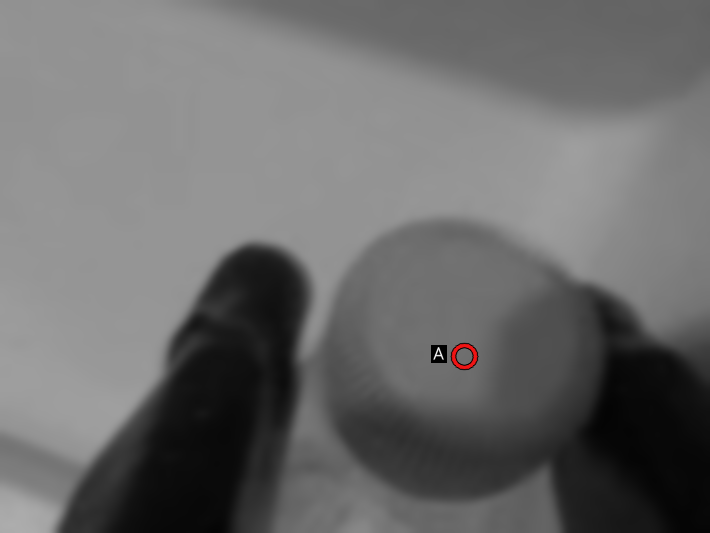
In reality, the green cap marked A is 31 mm wide.
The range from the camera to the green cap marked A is 75 mm.
